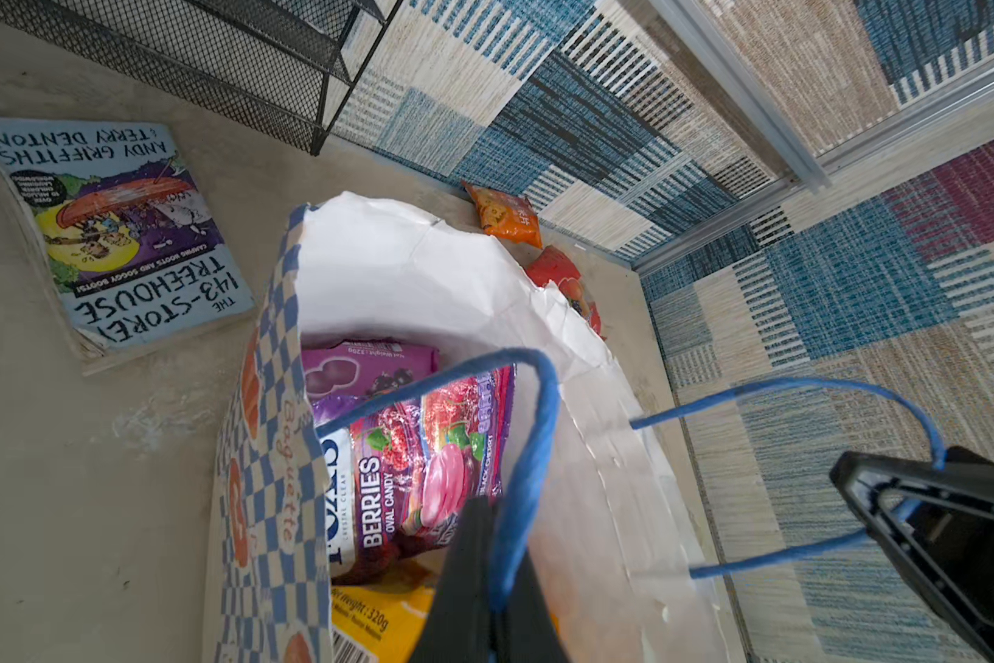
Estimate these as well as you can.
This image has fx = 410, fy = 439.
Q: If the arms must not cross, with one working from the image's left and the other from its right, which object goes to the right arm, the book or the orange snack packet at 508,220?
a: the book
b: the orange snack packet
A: b: the orange snack packet
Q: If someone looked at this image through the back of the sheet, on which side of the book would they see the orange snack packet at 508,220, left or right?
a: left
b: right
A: a: left
